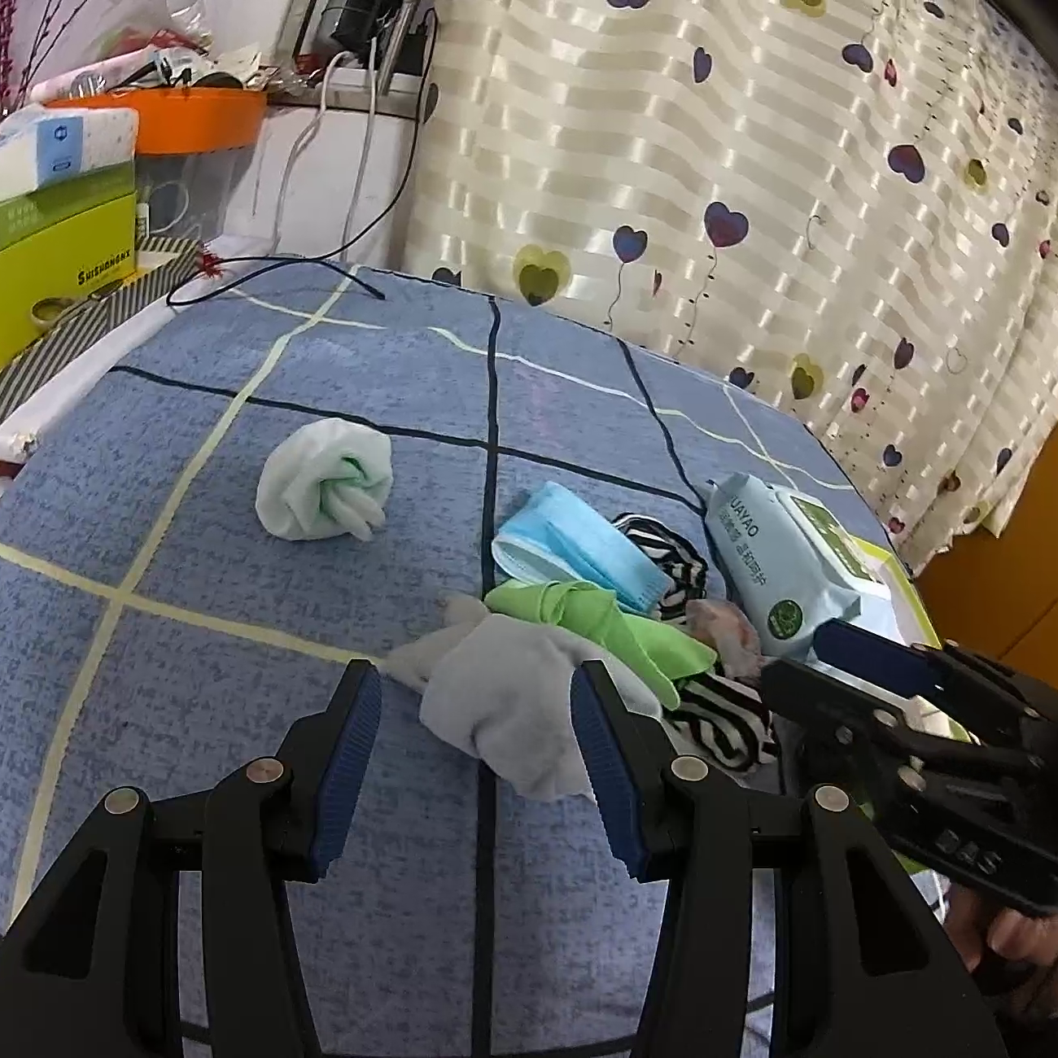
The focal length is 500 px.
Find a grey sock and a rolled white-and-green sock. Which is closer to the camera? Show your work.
Grey sock: at (516, 708), depth ≈ 15.1 cm
Rolled white-and-green sock: at (324, 481), depth ≈ 20.6 cm
Compare the depths: 15.1 < 20.6
Answer: grey sock
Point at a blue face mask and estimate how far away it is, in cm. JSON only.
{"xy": [575, 558], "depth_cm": 23.9}
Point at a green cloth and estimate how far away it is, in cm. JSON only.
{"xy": [597, 622], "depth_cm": 17.1}
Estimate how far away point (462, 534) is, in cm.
26.2
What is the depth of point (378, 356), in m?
0.362
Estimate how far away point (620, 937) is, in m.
0.142
